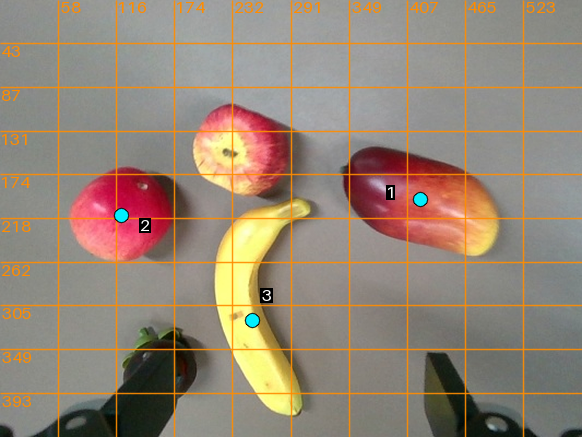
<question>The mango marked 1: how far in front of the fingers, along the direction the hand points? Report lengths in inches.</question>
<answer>5.4 inches</answer>
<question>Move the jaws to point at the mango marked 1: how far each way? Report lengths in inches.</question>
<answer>right 3.0 inches; up 2.4 inches</answer>
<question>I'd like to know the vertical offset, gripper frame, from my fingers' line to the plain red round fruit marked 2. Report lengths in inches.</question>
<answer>up 1.8 inches</answer>
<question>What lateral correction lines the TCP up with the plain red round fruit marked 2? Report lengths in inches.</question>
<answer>left 6.0 inches</answer>
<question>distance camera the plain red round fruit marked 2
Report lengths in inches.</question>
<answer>13.1 inches</answer>
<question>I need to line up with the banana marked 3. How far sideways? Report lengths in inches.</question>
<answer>left 2.1 inches</answer>
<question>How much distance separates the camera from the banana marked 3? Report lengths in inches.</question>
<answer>14.0 inches</answer>
